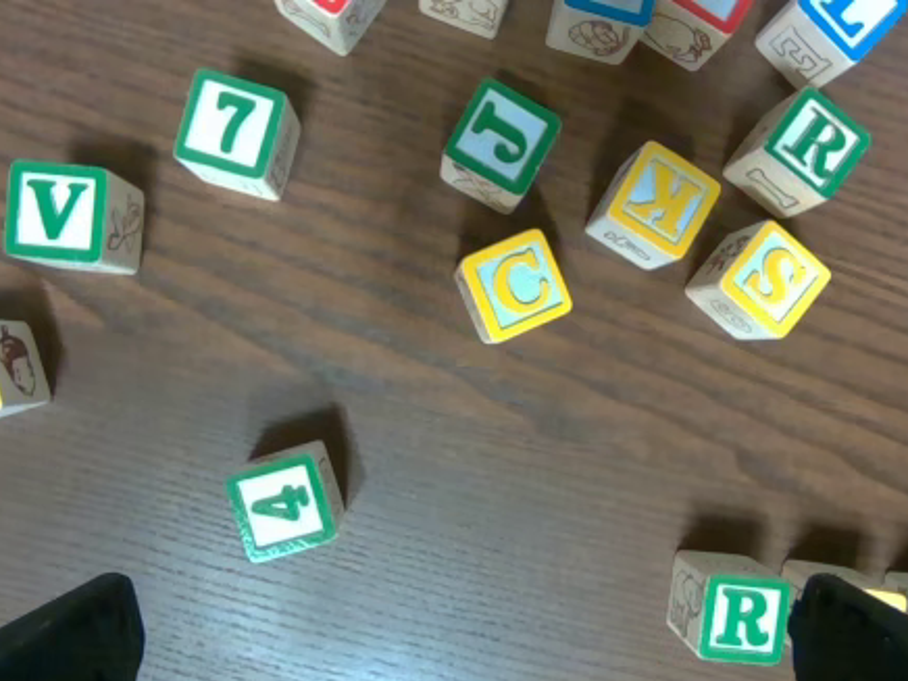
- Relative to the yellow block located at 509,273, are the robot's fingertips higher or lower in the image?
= Lower.
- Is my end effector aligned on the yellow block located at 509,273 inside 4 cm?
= Yep.
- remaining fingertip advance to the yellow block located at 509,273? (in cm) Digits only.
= 14.3
